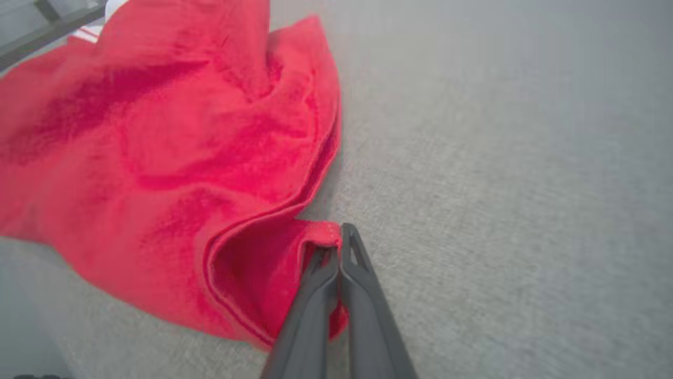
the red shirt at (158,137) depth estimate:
168 mm.
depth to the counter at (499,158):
129 mm.
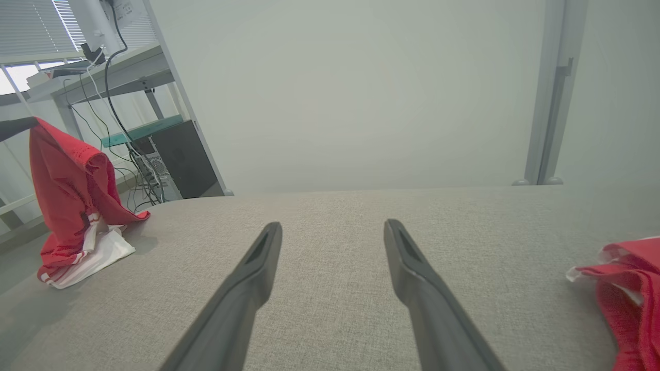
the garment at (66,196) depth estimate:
369 mm.
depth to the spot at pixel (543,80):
516 mm.
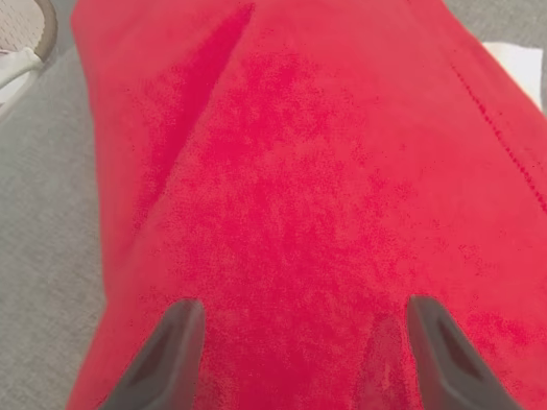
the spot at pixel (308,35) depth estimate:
147 mm.
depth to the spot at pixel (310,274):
123 mm.
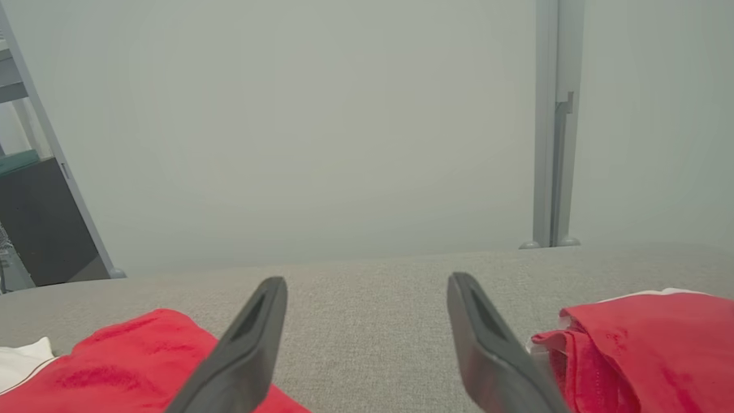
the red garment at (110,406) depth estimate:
259 mm.
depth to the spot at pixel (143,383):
275 mm.
